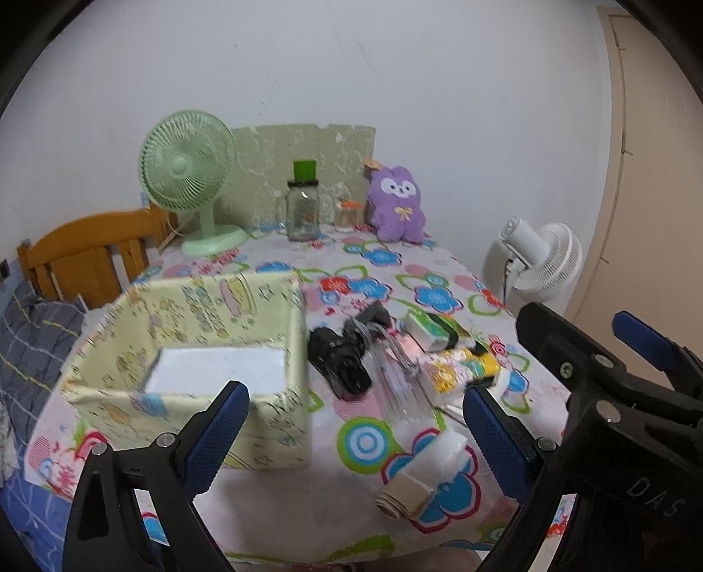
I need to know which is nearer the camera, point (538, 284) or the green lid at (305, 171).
green lid at (305, 171)

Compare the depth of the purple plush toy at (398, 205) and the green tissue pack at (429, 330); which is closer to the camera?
green tissue pack

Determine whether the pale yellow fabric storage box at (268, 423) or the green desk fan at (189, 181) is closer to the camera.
pale yellow fabric storage box

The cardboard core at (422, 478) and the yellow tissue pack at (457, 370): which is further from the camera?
yellow tissue pack

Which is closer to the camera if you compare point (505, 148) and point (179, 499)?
point (179, 499)

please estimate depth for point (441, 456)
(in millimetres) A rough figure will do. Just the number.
189

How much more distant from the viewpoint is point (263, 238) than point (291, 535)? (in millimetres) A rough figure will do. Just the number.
480

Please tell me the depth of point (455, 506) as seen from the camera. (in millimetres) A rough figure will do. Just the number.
160

